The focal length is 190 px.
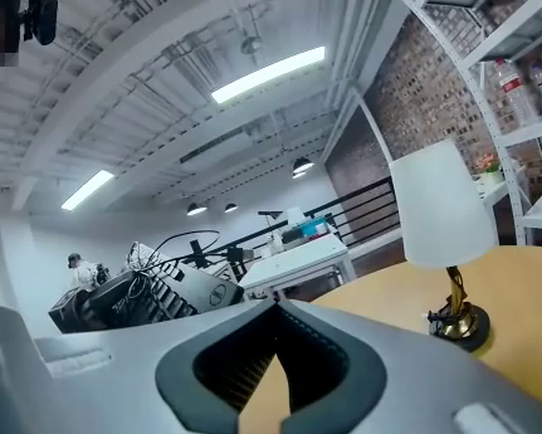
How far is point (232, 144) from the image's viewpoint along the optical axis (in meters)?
3.412

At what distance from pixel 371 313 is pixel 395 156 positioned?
293.7 cm

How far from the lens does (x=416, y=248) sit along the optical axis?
256 mm

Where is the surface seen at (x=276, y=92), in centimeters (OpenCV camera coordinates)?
(7.0, -195.6, 264.1)

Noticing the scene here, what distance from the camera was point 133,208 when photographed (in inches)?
178.32

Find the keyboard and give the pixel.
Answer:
(132,296)

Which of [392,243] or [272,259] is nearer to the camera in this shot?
[272,259]

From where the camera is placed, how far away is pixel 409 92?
64.99 inches

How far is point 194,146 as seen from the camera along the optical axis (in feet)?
9.726

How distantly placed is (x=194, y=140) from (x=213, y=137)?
1.147ft

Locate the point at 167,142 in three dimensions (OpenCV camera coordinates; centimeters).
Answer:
(-185.3, -130.5, 302.5)

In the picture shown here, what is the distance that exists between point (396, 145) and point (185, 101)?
10.286ft

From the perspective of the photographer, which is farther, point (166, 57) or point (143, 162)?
point (143, 162)

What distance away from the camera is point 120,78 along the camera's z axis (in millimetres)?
1113

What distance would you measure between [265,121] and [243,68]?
144.4cm

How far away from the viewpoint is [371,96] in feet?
7.948

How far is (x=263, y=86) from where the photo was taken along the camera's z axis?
2.534 metres

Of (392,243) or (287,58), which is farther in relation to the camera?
(392,243)
